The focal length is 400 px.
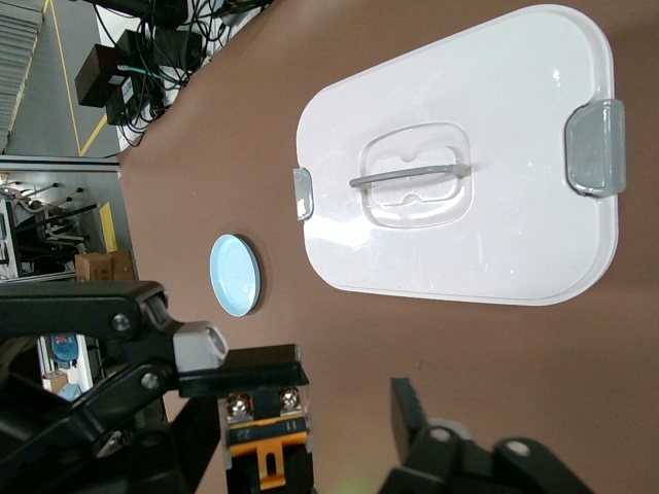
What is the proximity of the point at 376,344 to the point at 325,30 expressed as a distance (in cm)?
51.7

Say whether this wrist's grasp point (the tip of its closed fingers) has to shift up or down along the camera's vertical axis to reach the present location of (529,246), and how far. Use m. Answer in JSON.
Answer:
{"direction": "up", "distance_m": 0.061}

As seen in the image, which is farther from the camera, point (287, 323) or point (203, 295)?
point (203, 295)

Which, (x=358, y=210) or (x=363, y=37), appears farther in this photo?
(x=363, y=37)

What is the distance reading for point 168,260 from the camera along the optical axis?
3.815ft

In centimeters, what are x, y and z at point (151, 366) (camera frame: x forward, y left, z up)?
(12.9, 5.9, -3.8)

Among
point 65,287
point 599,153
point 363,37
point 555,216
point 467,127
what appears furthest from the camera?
point 363,37

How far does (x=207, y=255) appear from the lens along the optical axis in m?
1.00

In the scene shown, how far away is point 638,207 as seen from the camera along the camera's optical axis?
392 mm

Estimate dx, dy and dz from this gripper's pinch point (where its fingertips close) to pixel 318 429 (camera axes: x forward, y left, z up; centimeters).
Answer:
(61.2, 1.5, -29.4)

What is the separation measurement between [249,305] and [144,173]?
62.2cm

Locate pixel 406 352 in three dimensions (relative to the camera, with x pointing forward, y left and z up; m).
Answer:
(0.606, -0.113, -0.158)

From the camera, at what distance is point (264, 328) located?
2.829 feet

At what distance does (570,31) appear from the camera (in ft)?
0.94

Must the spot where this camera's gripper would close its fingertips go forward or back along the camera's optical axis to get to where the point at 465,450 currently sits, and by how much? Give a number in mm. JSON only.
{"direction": "back", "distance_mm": 55}

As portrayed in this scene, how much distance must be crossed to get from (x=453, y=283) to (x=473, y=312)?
0.17m

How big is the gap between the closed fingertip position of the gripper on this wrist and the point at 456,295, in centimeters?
24.5

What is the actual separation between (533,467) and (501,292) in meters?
0.27

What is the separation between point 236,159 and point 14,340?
764 millimetres

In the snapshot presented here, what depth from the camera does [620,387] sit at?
1.376 feet

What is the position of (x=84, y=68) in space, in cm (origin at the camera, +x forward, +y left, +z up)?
(114.4, 71.7, 52.3)

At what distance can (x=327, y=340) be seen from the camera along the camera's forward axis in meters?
0.73

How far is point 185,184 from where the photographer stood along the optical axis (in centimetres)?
103.1

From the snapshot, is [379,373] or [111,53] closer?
[379,373]

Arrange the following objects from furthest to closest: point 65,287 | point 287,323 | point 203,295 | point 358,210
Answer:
1. point 203,295
2. point 287,323
3. point 358,210
4. point 65,287

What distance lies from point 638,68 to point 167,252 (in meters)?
1.12

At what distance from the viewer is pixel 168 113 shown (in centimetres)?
105.2
